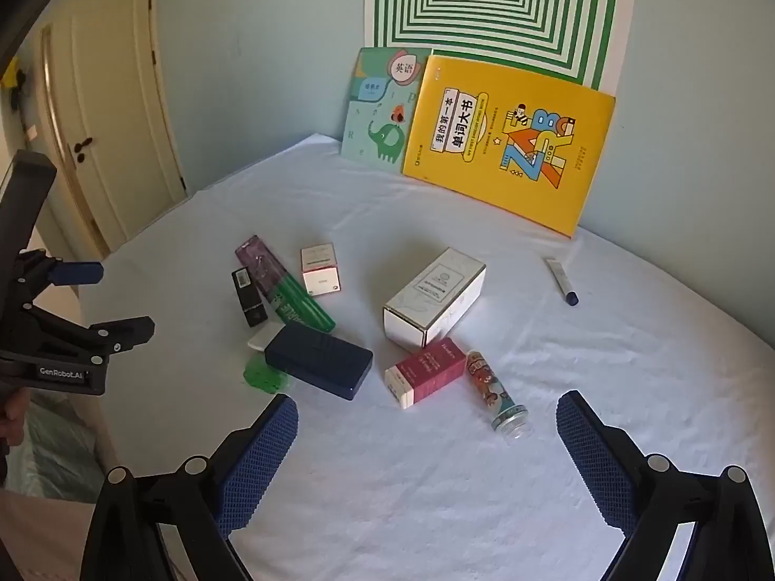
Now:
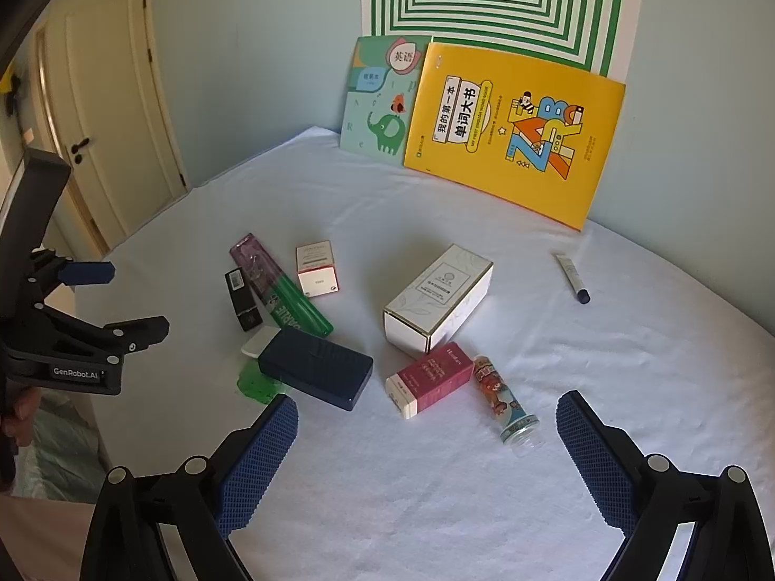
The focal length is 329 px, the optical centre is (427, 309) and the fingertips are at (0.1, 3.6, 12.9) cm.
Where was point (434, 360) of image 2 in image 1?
[430, 354]
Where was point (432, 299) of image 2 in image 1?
[429, 297]
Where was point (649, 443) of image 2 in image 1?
[639, 436]
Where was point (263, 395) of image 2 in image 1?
[268, 385]
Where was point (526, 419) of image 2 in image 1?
[515, 408]
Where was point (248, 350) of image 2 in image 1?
[254, 343]
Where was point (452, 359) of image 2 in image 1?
[446, 353]
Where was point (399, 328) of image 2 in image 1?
[398, 323]
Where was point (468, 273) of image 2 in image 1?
[463, 273]
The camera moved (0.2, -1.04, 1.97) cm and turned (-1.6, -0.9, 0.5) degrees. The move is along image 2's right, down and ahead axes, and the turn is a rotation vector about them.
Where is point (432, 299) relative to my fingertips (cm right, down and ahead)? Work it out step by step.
Same point in image 1: (429, 297)
Lens distortion: small
Corrected for the turn = (429, 297) rotated by (1.6, 0.9, -0.5) degrees = (434, 288)
Disparity in y = 288 - 299 = -11 px
Pixels from centre = 288 - 309 = -21 px
Depth = (focal length * move down - pixels from centre * move ahead) / disparity = (329 * (-1.04) - (-21) * 1.97) / (-11) = (-342.16 - (-41.37)) / (-11) = -300.79 / (-11) = 27.3 cm
Right of the camera = (x - centre x) * depth / focal length = (432 - 427) * 27.3 / 329 = 0.4 cm
Down from the camera = (y - centre y) * depth / focal length = (299 - 309) * 27.3 / 329 = -0.8 cm
Offset = (right, down, depth) - fingertips = (0.4, -0.8, 27.3) - (0.1, 3.6, 12.9) = (0.3, -4.4, 14.4) cm
Between the fingers? no
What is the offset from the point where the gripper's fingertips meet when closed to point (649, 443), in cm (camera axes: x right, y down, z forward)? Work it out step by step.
Same point in image 1: (639, 436)
Lens distortion: too large to triangulate
Depth ~ 22.9 cm
Right of the camera ~ 20.2 cm
Down from the camera ~ 12.2 cm
Offset = (right, down, depth) - fingertips = (20.2, 12.2, 22.9) - (0.1, 3.6, 12.9) = (20.1, 8.6, 10.0) cm
Between the fingers? no
